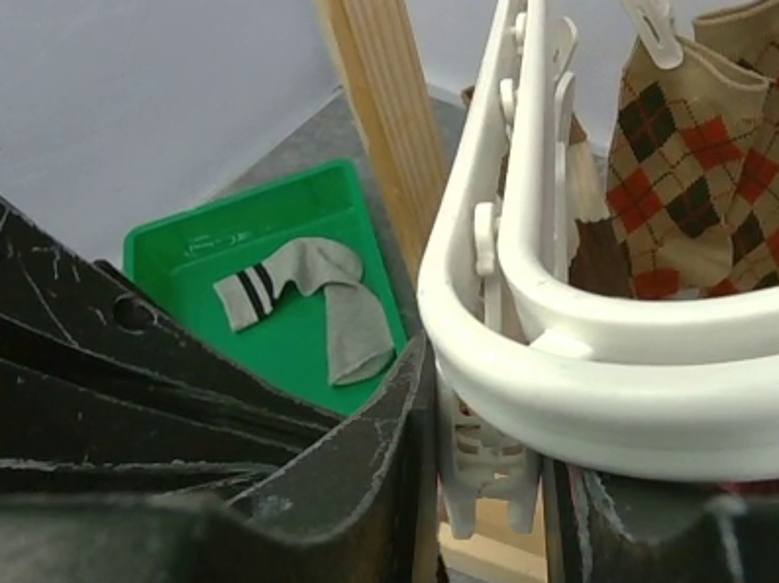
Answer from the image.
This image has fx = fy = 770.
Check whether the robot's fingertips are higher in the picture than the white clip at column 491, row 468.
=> yes
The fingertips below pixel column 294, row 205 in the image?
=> yes
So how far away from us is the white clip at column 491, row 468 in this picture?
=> 12.5 cm
